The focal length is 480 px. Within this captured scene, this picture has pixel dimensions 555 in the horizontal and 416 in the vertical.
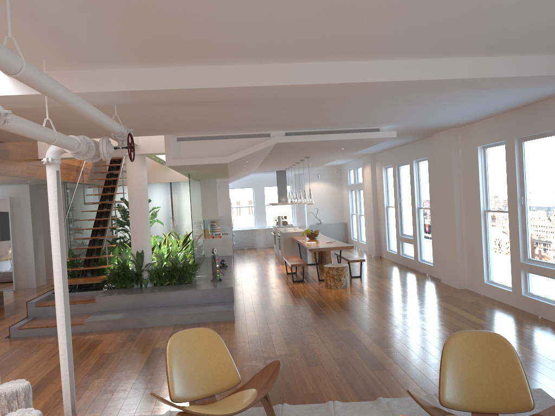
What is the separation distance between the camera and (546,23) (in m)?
3.25

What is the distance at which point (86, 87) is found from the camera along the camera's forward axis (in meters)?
3.72

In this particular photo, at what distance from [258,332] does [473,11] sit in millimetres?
4528

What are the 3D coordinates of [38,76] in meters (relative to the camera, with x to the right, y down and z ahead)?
(-1.21, -0.67, 2.44)

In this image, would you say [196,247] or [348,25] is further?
[196,247]

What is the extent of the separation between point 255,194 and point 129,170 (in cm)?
912

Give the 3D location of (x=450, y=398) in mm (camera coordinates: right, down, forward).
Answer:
(1107, 1218, 3073)

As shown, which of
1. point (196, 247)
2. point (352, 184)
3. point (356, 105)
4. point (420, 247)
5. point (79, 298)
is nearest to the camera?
point (356, 105)

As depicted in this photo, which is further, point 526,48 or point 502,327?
point 502,327

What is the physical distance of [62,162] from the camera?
29.2ft

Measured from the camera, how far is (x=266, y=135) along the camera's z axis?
7175 mm

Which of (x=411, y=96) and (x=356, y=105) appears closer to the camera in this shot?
(x=411, y=96)

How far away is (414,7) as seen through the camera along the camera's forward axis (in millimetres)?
2834

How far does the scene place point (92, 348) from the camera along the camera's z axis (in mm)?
5945

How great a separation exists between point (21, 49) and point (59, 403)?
3020 mm

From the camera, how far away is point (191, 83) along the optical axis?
12.5 feet

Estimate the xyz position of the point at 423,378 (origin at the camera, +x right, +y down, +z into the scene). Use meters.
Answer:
(1.32, 1.55, 4.37)

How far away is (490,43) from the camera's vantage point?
3651 mm

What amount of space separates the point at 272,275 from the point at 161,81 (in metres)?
7.40

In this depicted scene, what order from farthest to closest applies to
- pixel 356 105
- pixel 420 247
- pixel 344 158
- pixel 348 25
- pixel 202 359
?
1. pixel 344 158
2. pixel 420 247
3. pixel 356 105
4. pixel 202 359
5. pixel 348 25

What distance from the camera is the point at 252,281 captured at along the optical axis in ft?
33.0

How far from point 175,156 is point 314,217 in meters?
10.0

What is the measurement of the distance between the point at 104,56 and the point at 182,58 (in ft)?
1.79
